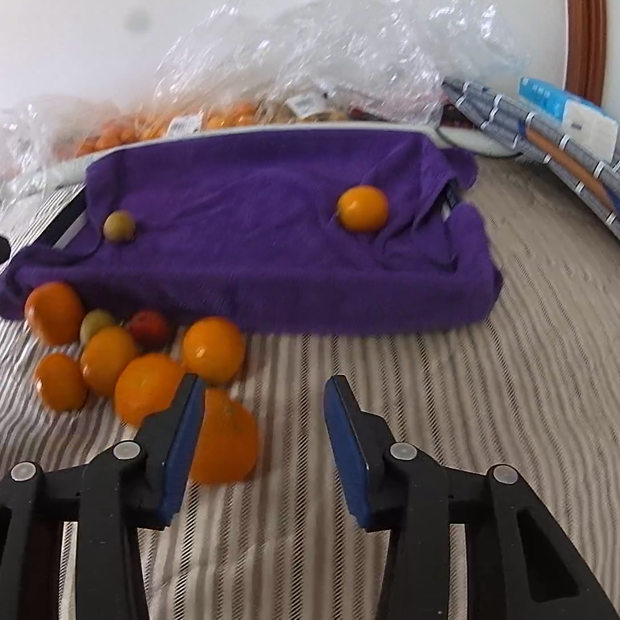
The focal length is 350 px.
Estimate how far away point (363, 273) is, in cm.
16.8
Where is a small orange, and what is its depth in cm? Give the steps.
Location: (362, 208)
Edges: (336, 209), (389, 209)
Apparent span = 389 - 336 = 53 px
True span ≈ 3.6 cm
Distance from the camera = focal length · true span / apparent span = 350 · 3.6 / 53 = 23.8 cm
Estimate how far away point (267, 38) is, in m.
0.377
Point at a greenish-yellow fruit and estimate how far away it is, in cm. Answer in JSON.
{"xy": [119, 226], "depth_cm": 26.6}
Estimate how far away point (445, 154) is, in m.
0.280
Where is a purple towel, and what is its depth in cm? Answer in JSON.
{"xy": [268, 237], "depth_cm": 25.1}
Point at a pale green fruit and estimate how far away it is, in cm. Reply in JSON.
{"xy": [96, 324], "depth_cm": 19.6}
